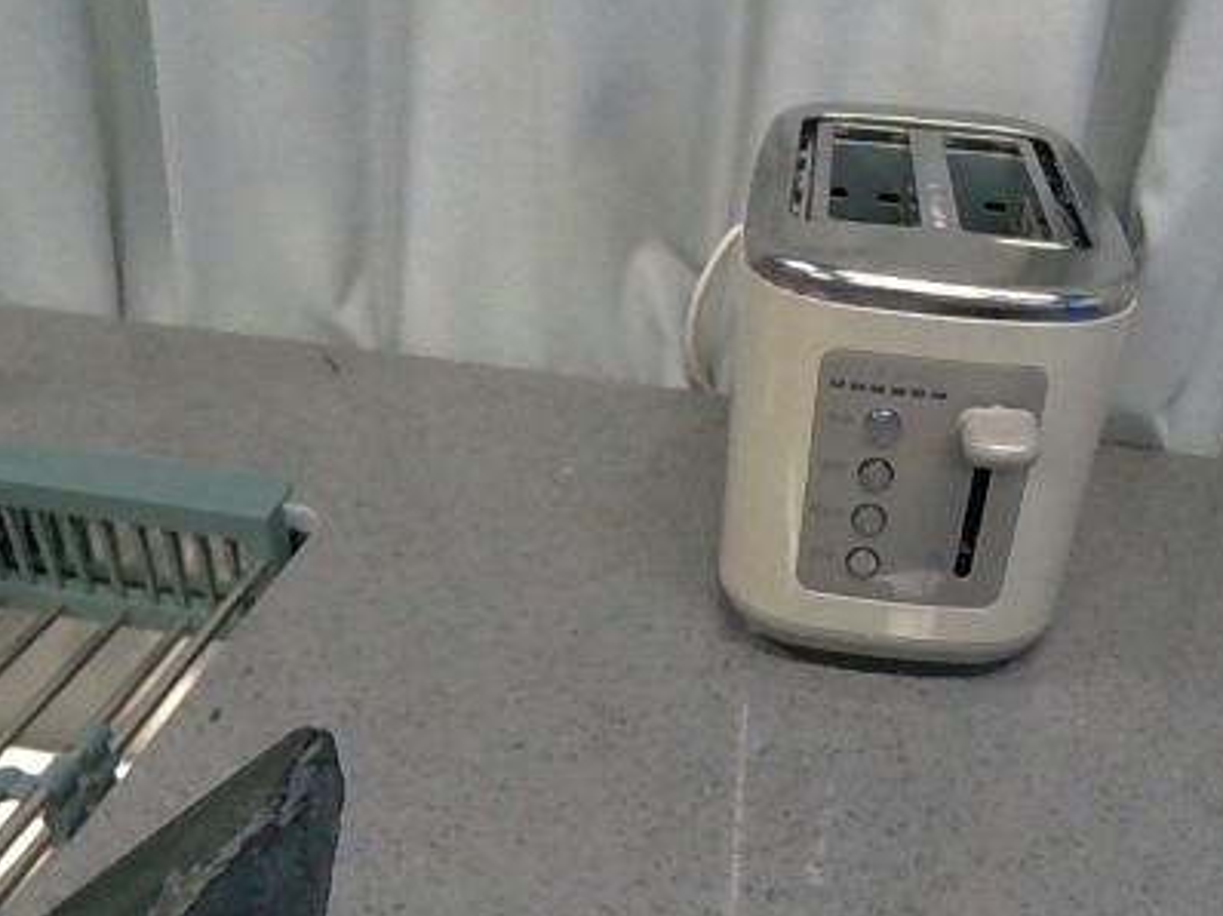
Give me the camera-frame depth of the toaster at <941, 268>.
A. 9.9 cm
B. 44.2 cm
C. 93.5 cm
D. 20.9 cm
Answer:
B.
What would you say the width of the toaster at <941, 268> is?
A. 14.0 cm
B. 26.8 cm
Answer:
A.
